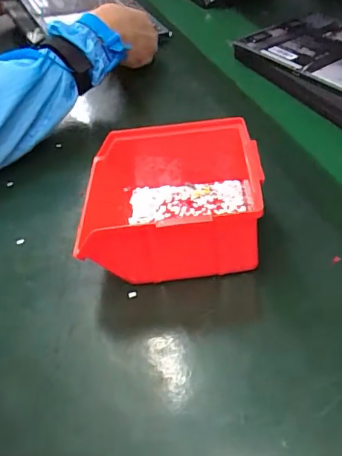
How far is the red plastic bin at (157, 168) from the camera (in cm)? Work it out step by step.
Edges: (84, 200), (263, 200)
Actual span ≈ 14.4 cm
Apparent span = 263 - 84 = 179 px
Focal length ≈ 460 px
Distance from the camera = focal length * actual span / apparent span = 460 * 14.4 / 179 = 37.0 cm
